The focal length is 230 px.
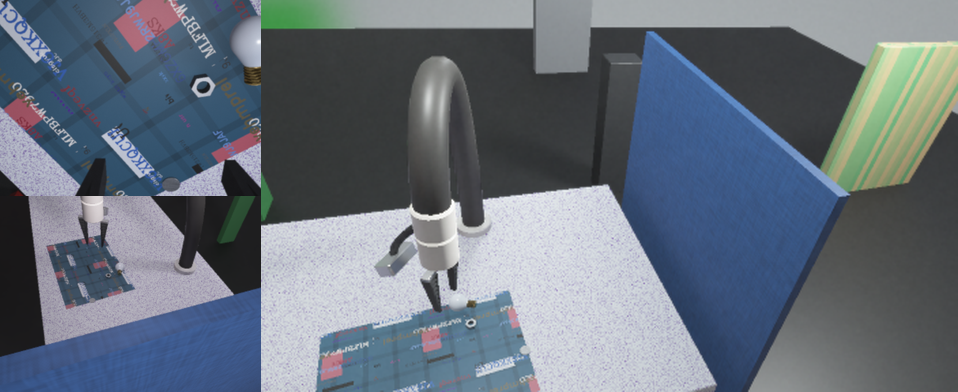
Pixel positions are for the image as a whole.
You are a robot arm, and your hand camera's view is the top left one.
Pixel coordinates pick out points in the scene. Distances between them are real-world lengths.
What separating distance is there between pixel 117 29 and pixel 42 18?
6.9 cm

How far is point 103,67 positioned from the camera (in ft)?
0.726

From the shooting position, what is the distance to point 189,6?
19.4 centimetres

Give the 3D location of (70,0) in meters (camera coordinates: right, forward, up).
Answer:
(-0.053, 0.196, 0.087)

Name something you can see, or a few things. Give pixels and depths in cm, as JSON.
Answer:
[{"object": "bulb", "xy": [254, 45], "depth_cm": 17.1}, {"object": "coin", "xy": [170, 184], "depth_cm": 27.8}, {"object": "nut", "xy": [204, 90], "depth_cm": 22.2}]

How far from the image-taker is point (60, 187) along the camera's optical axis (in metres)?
0.291

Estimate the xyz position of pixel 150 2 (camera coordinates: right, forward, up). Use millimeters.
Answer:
(17, 194, 84)

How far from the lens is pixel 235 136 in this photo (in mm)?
249

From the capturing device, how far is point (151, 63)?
218 millimetres

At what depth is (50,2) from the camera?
19.7 centimetres

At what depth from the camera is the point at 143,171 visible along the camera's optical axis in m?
0.274

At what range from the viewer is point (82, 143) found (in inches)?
10.27
